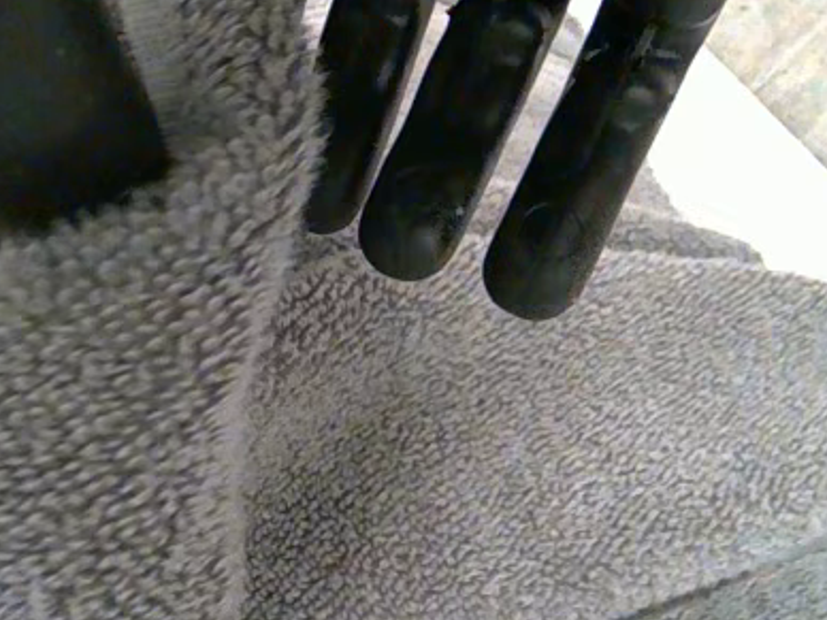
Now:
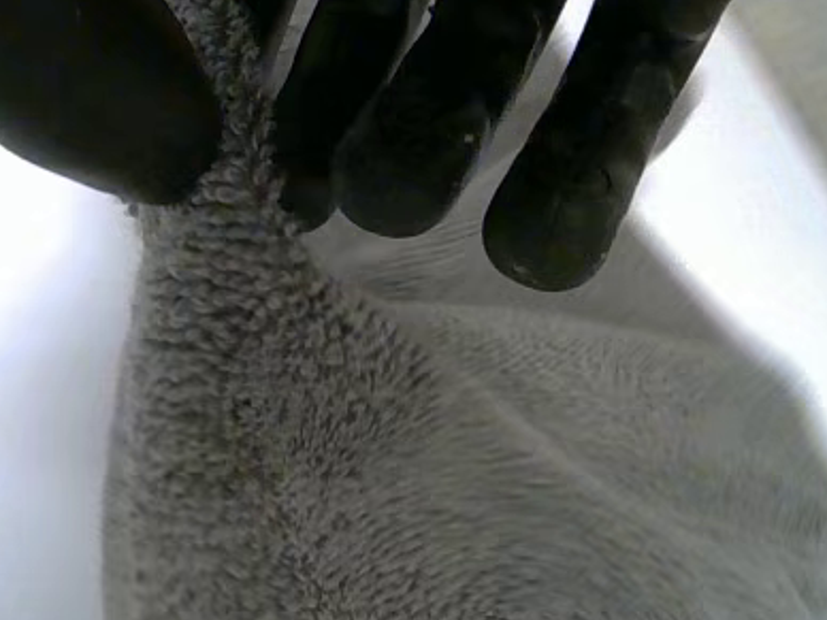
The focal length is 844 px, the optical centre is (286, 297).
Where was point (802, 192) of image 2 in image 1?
[729, 102]
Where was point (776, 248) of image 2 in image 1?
[722, 150]
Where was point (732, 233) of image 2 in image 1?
[679, 140]
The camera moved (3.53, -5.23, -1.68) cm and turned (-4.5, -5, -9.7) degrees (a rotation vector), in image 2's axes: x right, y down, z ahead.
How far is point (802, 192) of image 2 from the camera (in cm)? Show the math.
Same point in image 1: (729, 102)
Lens distortion: small
With the camera's turn undone = (729, 102) rotated by (4.5, 5, 9.7) degrees = (872, 109)
Parallax in y = 109 - 192 = -83 px
Pixels from centre = 109 - 297 = -188 px
Depth = (focal length × move down - pixels from centre × move ahead) / parallax = (844 × (-5.23) - (-188) × (-1.68)) / (-83) = (-4414.12 - 315.84) / (-83) = -4729.96 / (-83) = 57.0 cm
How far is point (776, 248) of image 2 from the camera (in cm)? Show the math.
Same point in image 1: (722, 150)
Lens distortion: small
With the camera's turn undone = (722, 150) rotated by (4.5, 5, 9.7) degrees = (853, 159)
Parallax in y = 159 - 248 = -89 px
Pixels from centre = 159 - 297 = -138 px
Depth = (focal length × move down - pixels from centre × move ahead) / parallax = (844 × (-5.23) - (-138) × (-1.68)) / (-89) = (-4414.12 - 231.84) / (-89) = -4645.96 / (-89) = 52.2 cm
